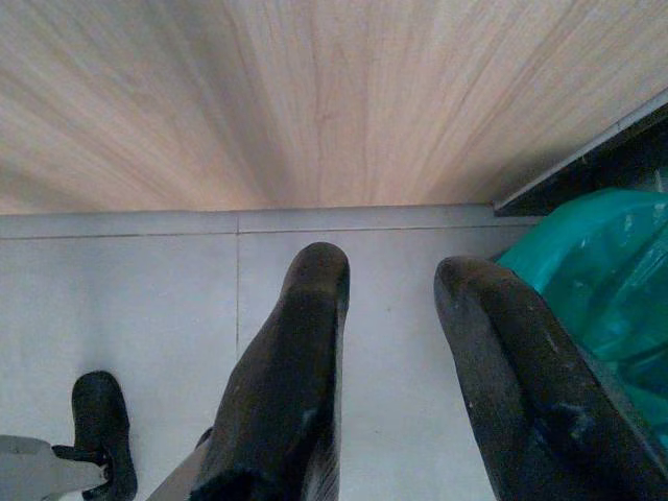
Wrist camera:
Query: Which is at a greater distance from the camera, pixel [634, 254] or pixel [558, 332]?
Result: pixel [634, 254]
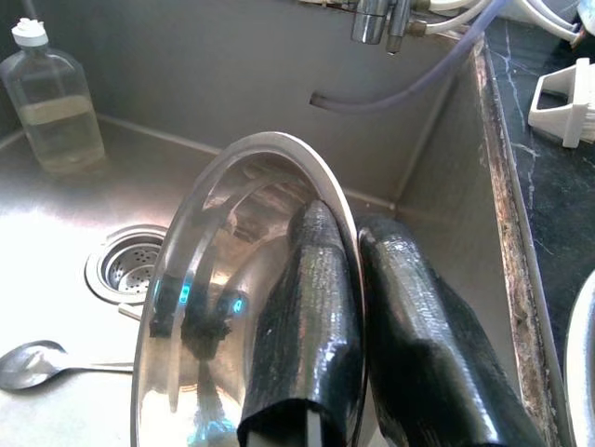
Query: Which is at a greater distance from the camera, the steel bowl seen at [214, 308] or pixel [526, 61]?
Result: pixel [526, 61]
